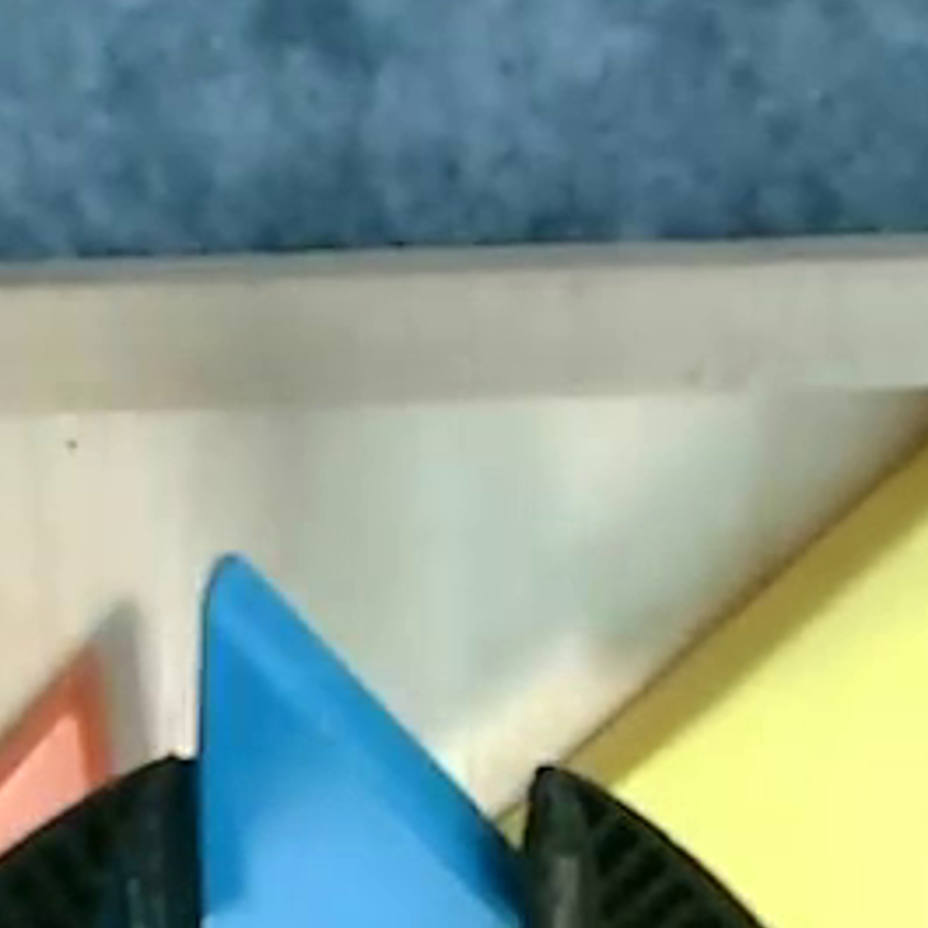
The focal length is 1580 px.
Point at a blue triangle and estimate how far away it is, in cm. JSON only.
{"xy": [313, 768], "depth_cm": 11.3}
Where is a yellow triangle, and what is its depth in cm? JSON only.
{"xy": [870, 737], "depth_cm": 13.1}
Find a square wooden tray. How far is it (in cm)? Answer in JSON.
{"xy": [383, 309], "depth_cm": 11.7}
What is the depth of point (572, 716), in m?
0.14
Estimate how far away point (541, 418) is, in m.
0.13
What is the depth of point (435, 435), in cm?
12.7
